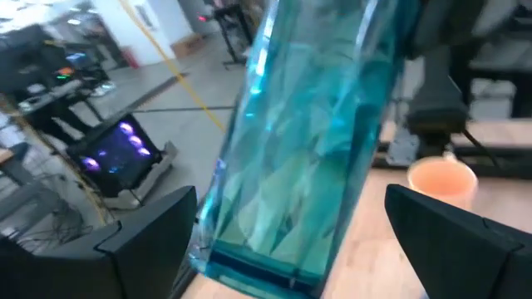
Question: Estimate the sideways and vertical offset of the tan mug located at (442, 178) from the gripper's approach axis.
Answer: 26.5 centimetres right / 12.8 centimetres down

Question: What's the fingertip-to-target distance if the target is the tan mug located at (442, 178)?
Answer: ~41.1 centimetres

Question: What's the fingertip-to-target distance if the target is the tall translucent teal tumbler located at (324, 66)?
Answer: ~6.1 centimetres

